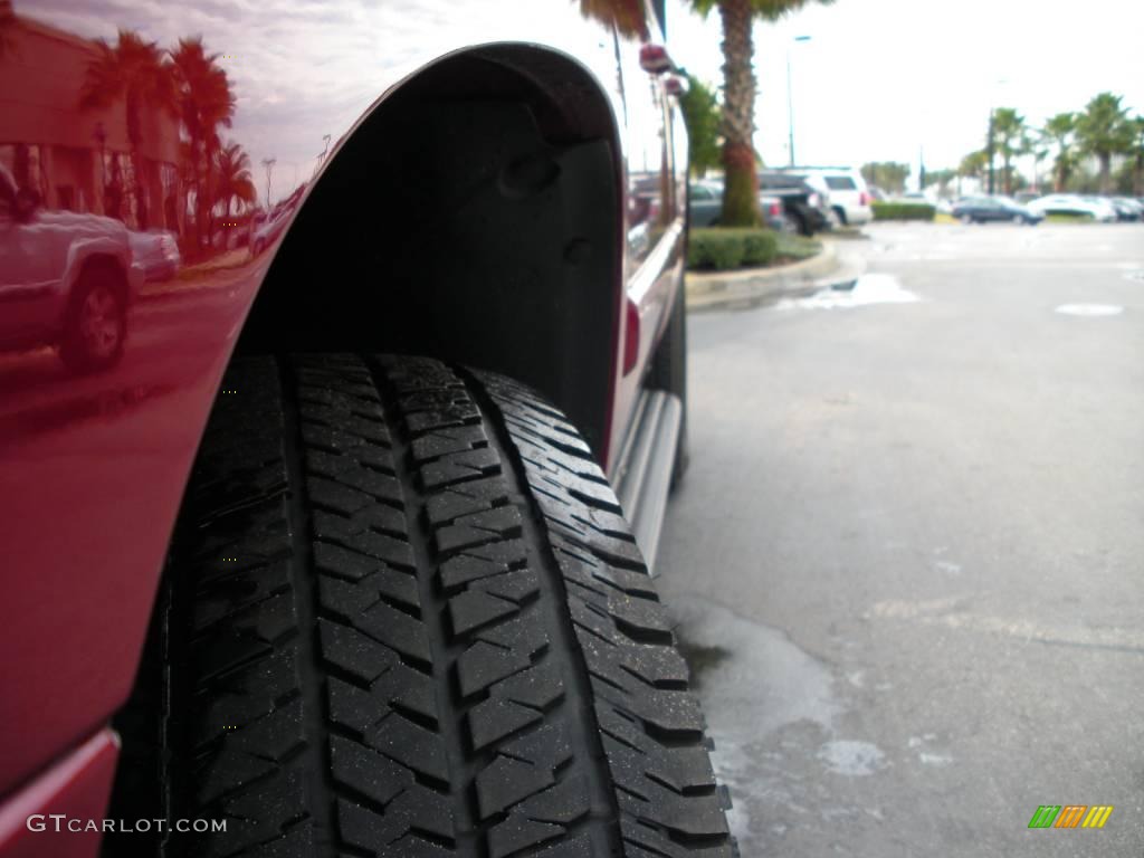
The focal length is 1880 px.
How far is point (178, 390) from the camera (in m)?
1.467
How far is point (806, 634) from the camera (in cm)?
311.7
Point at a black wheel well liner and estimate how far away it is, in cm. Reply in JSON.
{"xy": [468, 234], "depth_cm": 220.8}
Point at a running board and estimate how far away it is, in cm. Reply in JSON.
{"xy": [648, 468], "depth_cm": 308.5}
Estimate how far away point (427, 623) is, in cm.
170.2
